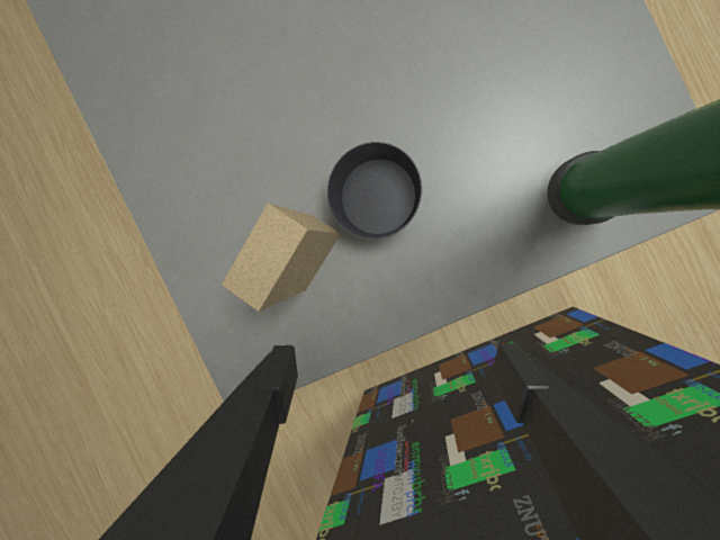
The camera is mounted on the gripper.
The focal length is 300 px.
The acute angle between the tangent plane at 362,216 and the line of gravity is 90°.
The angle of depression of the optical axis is 79°.
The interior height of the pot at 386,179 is 0.05m.
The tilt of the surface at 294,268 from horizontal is 90°.
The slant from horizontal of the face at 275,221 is 0°.
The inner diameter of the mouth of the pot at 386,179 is 0.12m.
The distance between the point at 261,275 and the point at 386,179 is 0.23m.
